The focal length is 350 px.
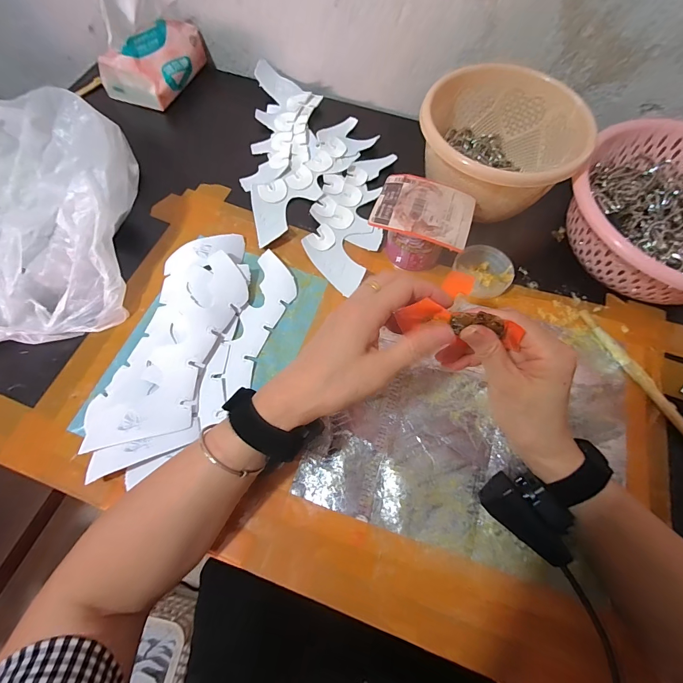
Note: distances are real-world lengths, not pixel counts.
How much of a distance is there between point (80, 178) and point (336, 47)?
36.9 centimetres

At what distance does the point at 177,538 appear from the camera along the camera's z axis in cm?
24.8

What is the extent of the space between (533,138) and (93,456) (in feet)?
1.929

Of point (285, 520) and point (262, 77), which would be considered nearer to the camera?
point (285, 520)

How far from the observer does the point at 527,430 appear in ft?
0.864

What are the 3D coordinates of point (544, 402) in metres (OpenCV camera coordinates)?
(0.148, 0.045, 0.255)

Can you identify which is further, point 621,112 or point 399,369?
point 621,112

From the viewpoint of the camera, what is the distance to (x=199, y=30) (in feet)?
1.683

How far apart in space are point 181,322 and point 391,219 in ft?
0.771

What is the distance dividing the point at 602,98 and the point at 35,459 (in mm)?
715

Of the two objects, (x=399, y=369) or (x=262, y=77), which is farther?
(x=262, y=77)

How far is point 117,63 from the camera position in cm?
46.9

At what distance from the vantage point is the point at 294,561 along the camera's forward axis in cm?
29.2

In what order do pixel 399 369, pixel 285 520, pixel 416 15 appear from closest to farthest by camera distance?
pixel 399 369, pixel 285 520, pixel 416 15

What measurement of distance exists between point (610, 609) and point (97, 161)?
1.958 feet

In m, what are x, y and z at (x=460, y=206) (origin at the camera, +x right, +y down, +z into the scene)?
(0.121, -0.137, 0.355)

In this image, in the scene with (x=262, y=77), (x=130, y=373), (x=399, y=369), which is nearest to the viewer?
(x=399, y=369)

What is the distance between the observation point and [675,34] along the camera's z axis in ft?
1.147

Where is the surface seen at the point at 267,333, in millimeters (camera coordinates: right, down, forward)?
(-78, -8, 368)

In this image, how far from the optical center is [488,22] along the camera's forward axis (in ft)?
1.287

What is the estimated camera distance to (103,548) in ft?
0.799

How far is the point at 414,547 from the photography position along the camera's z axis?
0.979 ft

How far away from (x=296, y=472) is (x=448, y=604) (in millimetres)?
163
